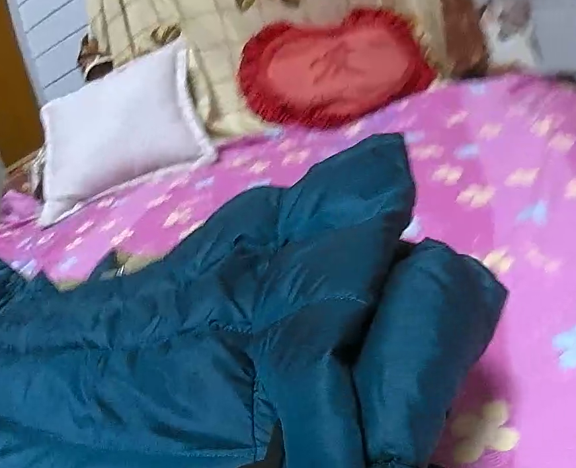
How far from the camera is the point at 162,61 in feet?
3.02

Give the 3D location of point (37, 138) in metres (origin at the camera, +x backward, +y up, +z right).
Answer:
(-1.305, 0.408, -0.935)

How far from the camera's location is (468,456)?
0.17 metres

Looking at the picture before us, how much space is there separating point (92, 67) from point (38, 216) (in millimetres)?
405

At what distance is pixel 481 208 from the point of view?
380 millimetres

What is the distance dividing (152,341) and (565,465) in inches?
8.67

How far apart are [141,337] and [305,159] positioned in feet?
1.57

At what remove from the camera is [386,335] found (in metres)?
0.11

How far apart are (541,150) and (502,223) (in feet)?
0.62

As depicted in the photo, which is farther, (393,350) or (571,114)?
(571,114)

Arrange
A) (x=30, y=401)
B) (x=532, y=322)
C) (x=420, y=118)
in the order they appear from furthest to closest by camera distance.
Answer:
(x=420, y=118) > (x=532, y=322) > (x=30, y=401)

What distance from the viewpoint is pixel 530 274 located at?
27.6 cm

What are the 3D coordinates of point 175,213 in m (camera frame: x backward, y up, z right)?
(-0.581, 0.034, -0.163)

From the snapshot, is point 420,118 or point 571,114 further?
point 420,118

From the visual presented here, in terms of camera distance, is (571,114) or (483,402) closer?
(483,402)

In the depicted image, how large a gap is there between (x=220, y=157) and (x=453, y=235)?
0.59 metres

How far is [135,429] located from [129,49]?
3.397 ft

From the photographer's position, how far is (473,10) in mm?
775

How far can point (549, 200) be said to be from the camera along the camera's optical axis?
1.180ft

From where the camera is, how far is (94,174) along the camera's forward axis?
2.697 ft

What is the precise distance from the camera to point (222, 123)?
98.9 centimetres

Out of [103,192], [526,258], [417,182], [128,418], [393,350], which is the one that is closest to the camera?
[393,350]

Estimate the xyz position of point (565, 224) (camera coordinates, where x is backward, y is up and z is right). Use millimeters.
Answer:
(-319, 23, 255)
